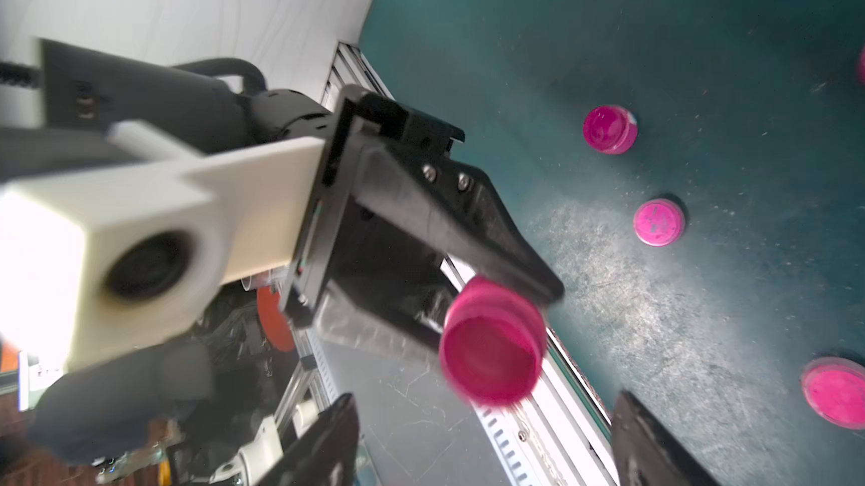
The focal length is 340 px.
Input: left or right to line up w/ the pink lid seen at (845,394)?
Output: Confirmed: right.
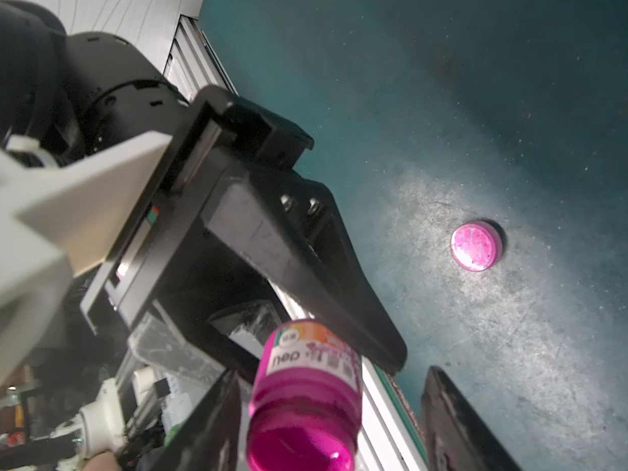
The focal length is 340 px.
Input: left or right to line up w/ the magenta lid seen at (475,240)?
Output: Confirmed: right.
